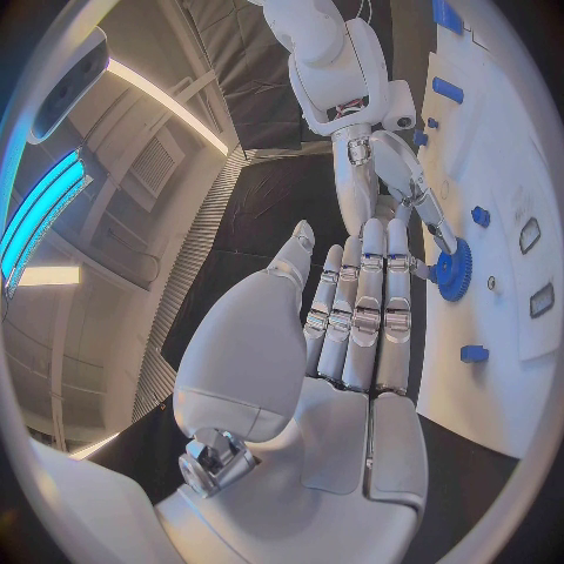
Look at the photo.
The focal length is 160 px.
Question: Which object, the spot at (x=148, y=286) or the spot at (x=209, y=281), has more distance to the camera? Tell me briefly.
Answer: It's the spot at (x=148, y=286).

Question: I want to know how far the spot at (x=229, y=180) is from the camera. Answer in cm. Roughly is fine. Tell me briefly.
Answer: It's about 146 centimetres away.

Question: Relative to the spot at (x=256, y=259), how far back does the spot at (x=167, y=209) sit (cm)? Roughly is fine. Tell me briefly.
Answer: Roughly 64 centimetres farther from the camera.

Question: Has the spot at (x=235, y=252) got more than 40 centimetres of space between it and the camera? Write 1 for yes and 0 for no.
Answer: 1

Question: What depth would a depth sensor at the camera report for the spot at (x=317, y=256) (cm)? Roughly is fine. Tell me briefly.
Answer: It's 77 centimetres away.

